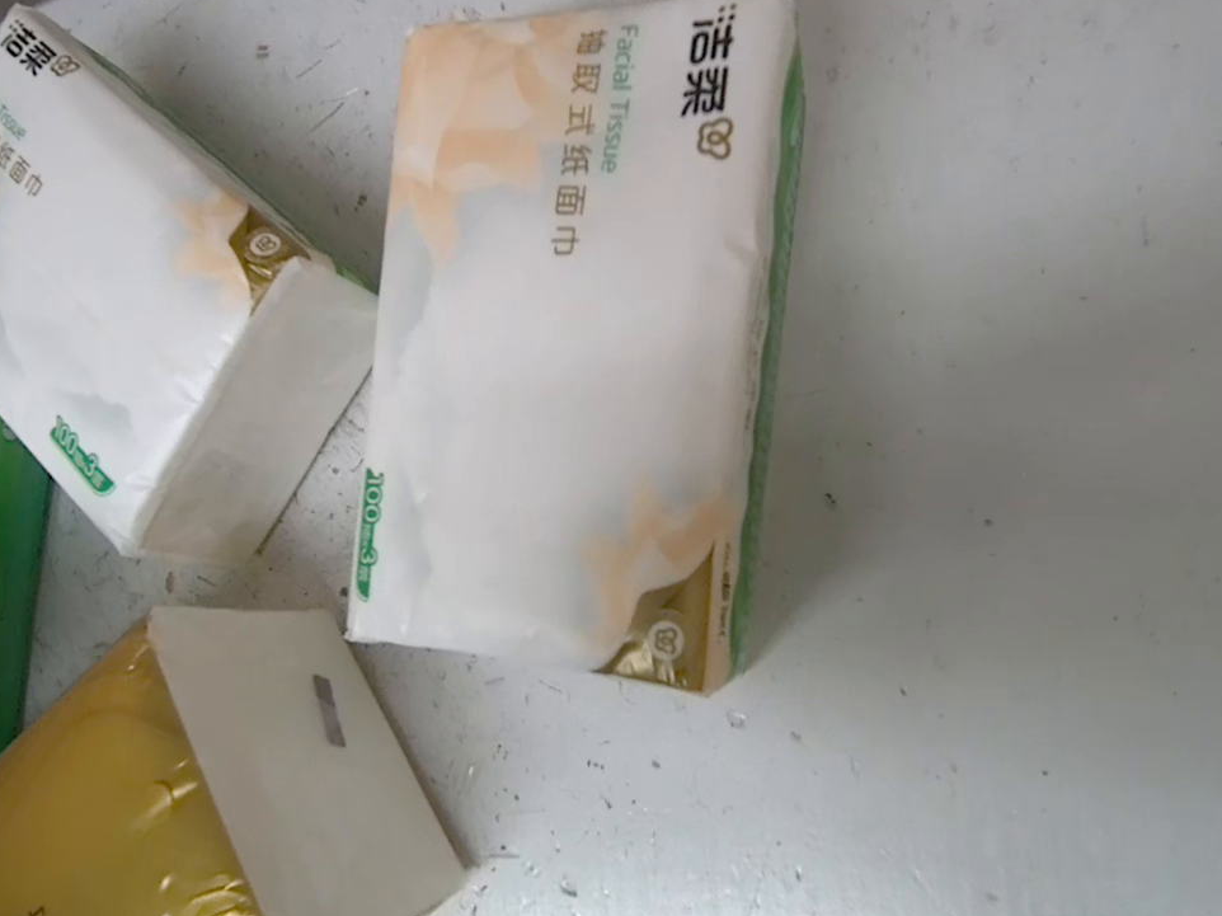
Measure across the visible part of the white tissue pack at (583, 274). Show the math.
Physical span ≈ 13.2 cm
Endpoints: (542, 661), (612, 7)
Span in pixels = √((612 - 542)² + (661 - 7)²) = 658 px
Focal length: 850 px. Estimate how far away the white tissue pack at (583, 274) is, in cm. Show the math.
Distance from the camera = focal length · physical span / span in pixels = 850 · 13.2 / 658 = 17.1 cm
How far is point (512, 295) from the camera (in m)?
0.19
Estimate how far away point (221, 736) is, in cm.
20.0
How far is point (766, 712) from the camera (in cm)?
21.7
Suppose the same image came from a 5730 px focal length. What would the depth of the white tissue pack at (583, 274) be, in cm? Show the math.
Distance from the camera = focal length · physical span / span in pixels = 5730 · 13.2 / 658 = 114.9 cm
